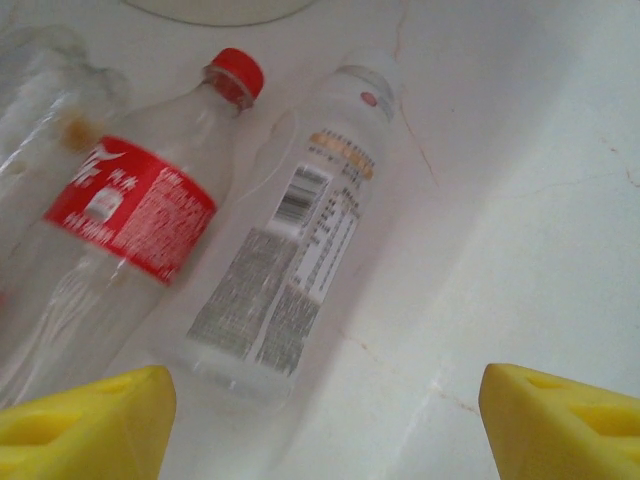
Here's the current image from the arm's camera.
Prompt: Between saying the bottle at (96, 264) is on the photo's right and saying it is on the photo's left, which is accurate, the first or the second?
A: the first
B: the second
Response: B

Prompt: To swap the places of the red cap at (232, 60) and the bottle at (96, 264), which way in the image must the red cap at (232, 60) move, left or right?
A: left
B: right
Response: A

